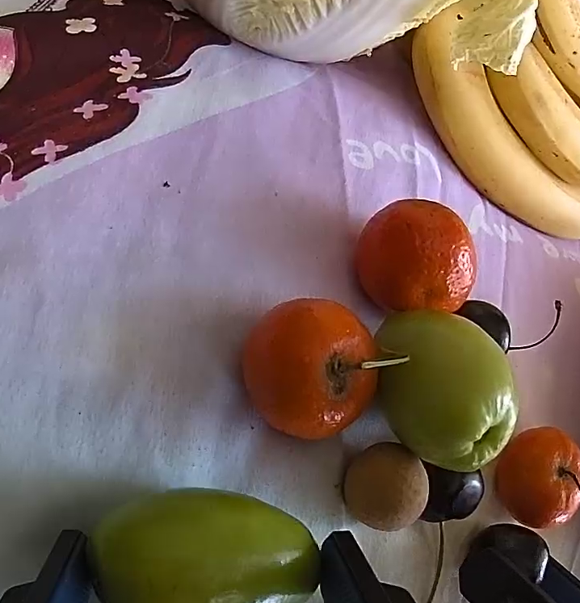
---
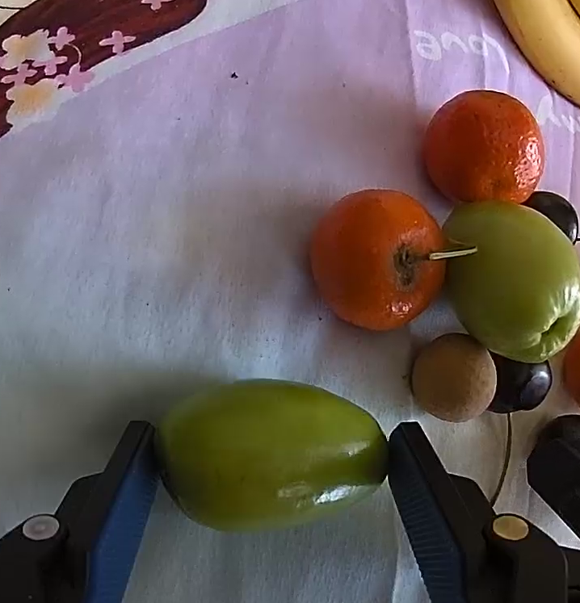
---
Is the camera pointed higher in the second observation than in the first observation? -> No
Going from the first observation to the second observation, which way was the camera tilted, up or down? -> Down
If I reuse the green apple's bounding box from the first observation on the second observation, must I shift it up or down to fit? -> Up
